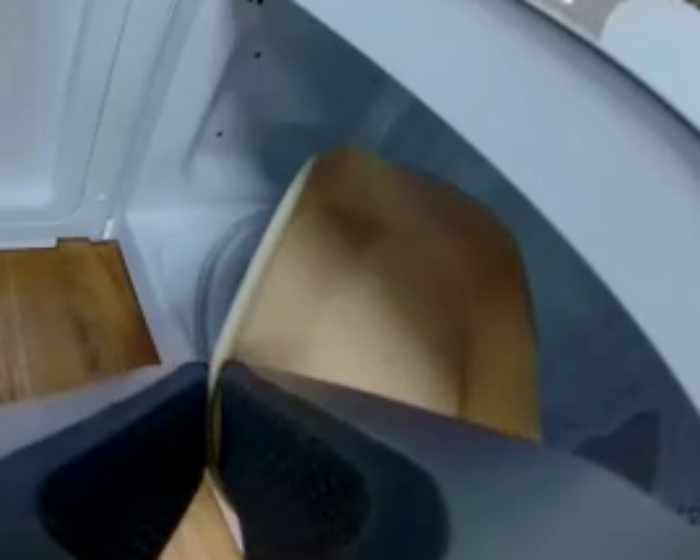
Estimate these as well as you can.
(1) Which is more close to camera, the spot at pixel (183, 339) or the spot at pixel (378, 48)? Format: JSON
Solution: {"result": "spot at pixel (378, 48)"}
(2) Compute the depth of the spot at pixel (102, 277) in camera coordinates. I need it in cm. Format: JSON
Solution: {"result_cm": 23.7}
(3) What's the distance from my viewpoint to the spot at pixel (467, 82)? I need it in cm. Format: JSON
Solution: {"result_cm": 9.4}
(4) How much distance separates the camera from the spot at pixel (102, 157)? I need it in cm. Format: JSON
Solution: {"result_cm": 18.6}
